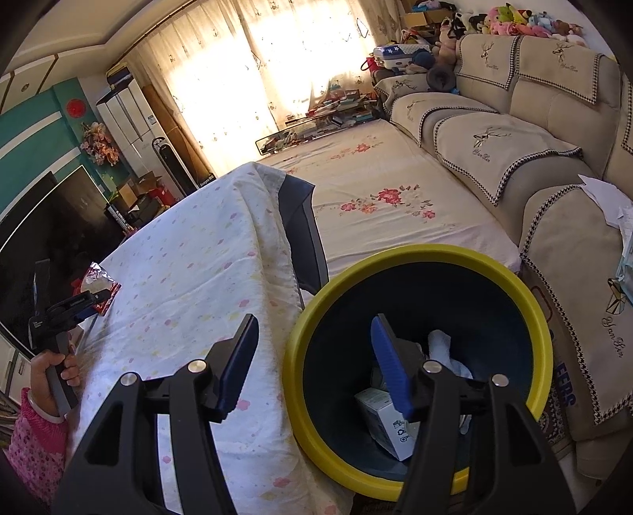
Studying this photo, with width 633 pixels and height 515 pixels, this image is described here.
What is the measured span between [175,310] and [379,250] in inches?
30.59

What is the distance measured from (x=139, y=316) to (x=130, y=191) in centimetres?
214.0

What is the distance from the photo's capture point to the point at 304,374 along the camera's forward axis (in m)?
0.198

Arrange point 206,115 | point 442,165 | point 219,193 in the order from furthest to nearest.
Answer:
1. point 206,115
2. point 442,165
3. point 219,193

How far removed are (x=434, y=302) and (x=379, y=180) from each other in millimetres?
1115

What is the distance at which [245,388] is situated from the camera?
146mm

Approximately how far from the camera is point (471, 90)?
111.8 cm

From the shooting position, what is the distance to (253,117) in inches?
91.45

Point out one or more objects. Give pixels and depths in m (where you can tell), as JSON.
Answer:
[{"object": "sofa", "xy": [506, 147], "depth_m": 0.595}, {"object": "white box", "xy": [380, 412], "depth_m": 0.197}, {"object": "yellow-rimmed bin", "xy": [530, 301]}]

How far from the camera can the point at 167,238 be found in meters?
0.356

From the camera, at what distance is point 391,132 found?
5.484ft

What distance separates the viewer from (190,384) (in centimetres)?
6.4

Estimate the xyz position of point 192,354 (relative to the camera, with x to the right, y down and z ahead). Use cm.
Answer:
(-10.5, 8.3, 18.1)

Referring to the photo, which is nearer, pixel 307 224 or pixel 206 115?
pixel 307 224

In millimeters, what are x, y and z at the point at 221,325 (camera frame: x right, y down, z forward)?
(-79, 57, 192)

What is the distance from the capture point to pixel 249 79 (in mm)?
2009

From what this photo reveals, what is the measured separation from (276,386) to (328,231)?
959 millimetres

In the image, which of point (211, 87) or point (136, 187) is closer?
point (136, 187)
